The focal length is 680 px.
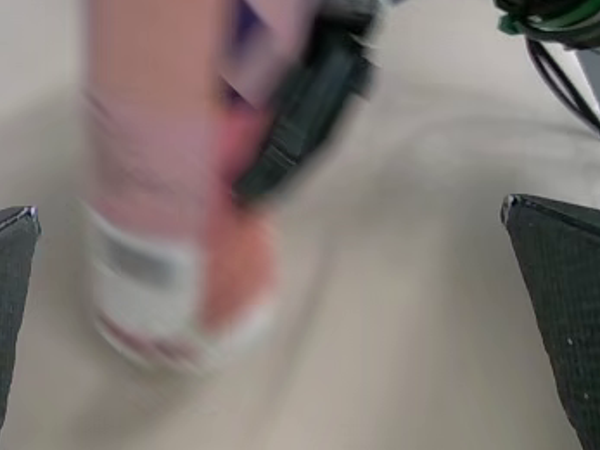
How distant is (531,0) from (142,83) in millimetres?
232

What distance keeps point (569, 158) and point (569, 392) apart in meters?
0.358

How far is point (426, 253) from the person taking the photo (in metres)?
0.322

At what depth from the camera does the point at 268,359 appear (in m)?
0.255

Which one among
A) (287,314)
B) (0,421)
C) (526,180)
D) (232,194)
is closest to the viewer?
(0,421)

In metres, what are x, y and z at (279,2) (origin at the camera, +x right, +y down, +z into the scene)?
(-0.005, -0.058, 0.173)

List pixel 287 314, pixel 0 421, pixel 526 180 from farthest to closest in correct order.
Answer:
pixel 526 180, pixel 287 314, pixel 0 421

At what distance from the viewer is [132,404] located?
0.756 feet

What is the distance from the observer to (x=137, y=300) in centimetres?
22.0

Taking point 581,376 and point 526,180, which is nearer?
point 581,376

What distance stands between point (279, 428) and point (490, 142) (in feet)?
0.838

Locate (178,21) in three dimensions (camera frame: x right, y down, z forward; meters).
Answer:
(-0.031, -0.052, 0.167)

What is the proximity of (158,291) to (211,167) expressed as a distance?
0.164ft

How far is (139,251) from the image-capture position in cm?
21.0

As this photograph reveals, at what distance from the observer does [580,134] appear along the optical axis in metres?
0.447

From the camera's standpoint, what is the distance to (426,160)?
39.5 cm

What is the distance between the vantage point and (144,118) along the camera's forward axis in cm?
18.2

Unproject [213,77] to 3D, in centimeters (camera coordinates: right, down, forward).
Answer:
(-2.3, -3.9, 17.5)

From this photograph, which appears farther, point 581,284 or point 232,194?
point 232,194

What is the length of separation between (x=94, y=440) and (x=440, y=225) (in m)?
0.196

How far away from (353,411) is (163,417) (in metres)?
0.065

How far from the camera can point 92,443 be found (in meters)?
0.215

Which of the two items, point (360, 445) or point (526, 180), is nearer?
point (360, 445)
